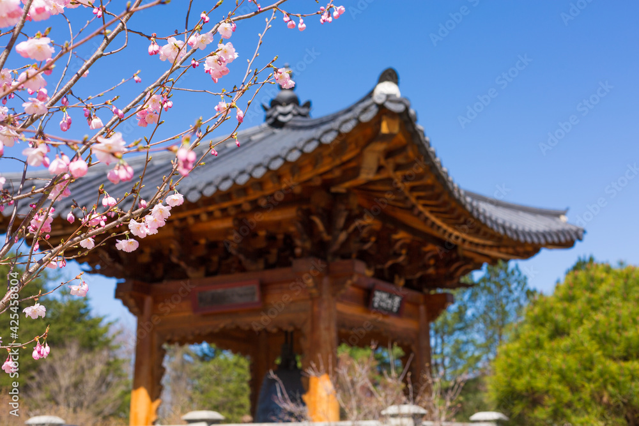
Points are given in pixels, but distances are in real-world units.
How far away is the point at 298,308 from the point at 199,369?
1603 cm

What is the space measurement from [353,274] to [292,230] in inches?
23.7

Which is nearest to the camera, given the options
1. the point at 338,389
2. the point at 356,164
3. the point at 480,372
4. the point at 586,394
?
the point at 356,164

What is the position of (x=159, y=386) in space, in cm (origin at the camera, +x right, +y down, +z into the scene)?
(-149, 161, 524)

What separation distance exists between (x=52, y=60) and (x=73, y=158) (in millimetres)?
206

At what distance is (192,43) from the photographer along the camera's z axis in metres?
1.63

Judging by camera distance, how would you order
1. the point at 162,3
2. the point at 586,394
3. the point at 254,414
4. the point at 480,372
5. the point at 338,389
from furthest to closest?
the point at 480,372 → the point at 254,414 → the point at 586,394 → the point at 338,389 → the point at 162,3

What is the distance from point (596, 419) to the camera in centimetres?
519

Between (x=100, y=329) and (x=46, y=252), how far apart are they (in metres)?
18.3

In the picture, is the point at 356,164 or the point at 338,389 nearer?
the point at 356,164

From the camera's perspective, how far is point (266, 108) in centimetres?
714

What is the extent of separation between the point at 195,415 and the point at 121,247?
306 centimetres

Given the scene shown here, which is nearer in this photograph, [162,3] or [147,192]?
[162,3]

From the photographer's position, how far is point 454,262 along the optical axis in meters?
6.08

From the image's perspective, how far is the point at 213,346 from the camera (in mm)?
17484

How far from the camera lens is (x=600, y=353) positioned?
17.8 ft

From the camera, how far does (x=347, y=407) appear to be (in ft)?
13.9

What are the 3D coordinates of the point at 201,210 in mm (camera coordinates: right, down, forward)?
(-905, -20, 4320)

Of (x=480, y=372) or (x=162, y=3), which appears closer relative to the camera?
(x=162, y=3)

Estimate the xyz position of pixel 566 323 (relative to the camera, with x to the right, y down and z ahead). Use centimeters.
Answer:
(265, 118, 603)

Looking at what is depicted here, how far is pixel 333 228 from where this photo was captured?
4402 millimetres

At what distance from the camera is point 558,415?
555cm

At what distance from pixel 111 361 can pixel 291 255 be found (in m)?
15.0
